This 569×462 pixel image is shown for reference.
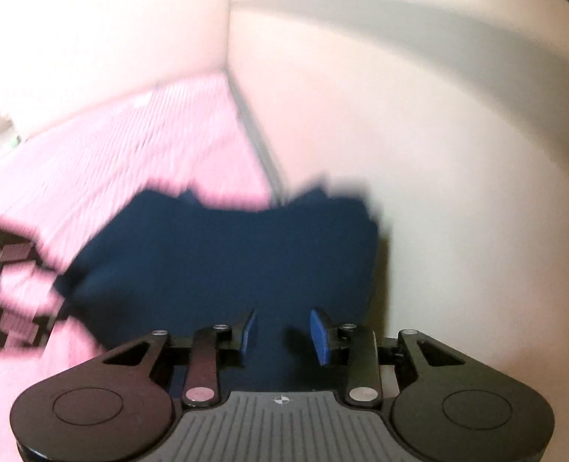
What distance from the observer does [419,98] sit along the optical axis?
0.582 feet

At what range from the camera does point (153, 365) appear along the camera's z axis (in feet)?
0.21

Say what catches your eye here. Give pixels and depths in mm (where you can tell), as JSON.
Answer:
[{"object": "navy garment", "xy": [245, 258]}, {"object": "headboard", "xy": [431, 176], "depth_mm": 185}]

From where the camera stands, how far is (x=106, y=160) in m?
0.66

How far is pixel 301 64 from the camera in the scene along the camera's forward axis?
0.37 metres

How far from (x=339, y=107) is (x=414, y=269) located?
7.84 inches

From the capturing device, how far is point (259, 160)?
0.62m

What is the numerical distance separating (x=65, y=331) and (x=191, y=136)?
1.879 ft

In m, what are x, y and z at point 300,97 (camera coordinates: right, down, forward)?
(0.025, -0.212, 0.401)

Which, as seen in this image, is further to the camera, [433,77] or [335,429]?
[433,77]

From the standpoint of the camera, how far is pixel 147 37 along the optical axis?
806 millimetres

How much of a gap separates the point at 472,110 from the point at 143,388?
206 mm

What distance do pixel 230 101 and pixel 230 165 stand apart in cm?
39.8

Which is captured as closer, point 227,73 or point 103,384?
point 103,384

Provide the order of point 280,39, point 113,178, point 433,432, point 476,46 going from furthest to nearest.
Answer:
point 113,178
point 280,39
point 476,46
point 433,432

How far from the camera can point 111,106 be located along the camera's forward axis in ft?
3.17

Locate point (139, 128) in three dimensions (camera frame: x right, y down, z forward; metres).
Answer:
(-0.468, -0.341, 0.773)

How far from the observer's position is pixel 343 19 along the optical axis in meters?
0.24
